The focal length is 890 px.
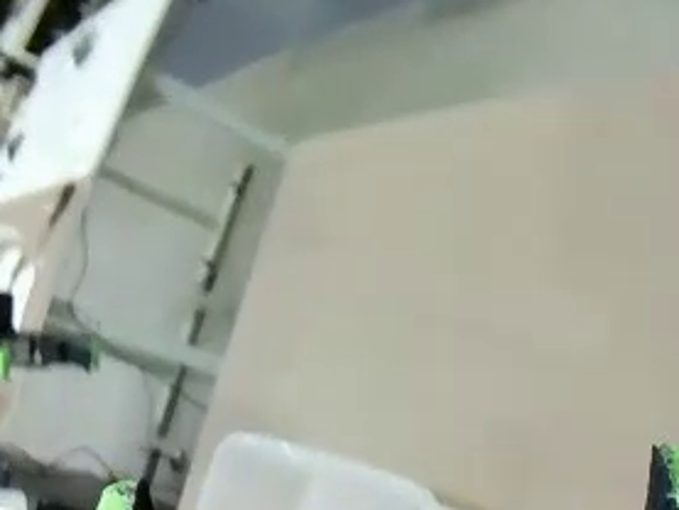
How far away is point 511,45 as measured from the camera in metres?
2.283

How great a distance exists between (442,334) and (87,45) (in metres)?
1.935

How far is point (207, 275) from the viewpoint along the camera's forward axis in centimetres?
312.5

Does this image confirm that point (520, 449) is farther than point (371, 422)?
No

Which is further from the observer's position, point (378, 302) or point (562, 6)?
point (562, 6)

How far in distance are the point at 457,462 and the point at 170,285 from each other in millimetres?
2443

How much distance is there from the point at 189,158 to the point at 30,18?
176.3 cm

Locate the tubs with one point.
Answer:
(256, 462)

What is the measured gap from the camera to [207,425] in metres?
1.082

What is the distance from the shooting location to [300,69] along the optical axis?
318.9 centimetres

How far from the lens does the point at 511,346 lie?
73.9 centimetres

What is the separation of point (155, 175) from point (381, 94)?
1043mm

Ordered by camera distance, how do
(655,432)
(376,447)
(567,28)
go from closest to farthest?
(655,432) → (376,447) → (567,28)

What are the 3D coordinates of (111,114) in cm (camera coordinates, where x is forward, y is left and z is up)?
(195.5, 51.7, 31.9)

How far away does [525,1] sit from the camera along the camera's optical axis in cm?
229.6

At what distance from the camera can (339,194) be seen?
103.8 cm

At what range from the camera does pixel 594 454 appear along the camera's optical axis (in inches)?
24.77

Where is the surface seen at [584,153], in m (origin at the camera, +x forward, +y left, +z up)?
(0.754, -0.214, 0.090)
